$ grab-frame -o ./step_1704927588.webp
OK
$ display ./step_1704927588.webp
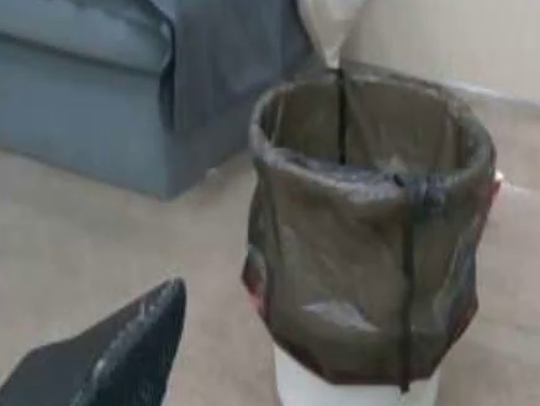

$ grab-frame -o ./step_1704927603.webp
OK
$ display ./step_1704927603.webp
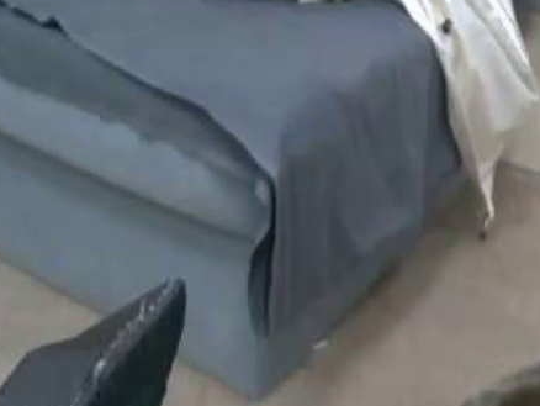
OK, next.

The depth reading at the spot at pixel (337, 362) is seventy-five centimetres.
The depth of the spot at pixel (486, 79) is eighty-four centimetres.
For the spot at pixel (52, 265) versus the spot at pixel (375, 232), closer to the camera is the spot at pixel (375, 232).
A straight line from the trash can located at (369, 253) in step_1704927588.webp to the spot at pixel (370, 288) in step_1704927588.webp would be three centimetres long.
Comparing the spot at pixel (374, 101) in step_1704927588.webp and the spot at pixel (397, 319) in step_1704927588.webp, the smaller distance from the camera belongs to the spot at pixel (397, 319) in step_1704927588.webp.
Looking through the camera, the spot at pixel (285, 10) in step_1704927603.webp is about eighty-two centimetres away.
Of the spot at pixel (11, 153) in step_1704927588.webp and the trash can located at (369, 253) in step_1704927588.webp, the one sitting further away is the spot at pixel (11, 153) in step_1704927588.webp.
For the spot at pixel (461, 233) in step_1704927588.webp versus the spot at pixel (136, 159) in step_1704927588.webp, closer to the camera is the spot at pixel (461, 233) in step_1704927588.webp.
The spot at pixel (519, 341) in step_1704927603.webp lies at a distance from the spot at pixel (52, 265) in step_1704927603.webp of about sixty-three centimetres.
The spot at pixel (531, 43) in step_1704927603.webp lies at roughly one hundred eleven centimetres from the camera.
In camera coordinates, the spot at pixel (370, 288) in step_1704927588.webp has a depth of fifty-four centimetres.
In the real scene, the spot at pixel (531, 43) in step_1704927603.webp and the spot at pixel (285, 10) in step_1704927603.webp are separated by fifty-five centimetres, point to point.
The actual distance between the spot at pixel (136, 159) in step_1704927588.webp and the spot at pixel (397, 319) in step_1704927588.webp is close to sixty centimetres.
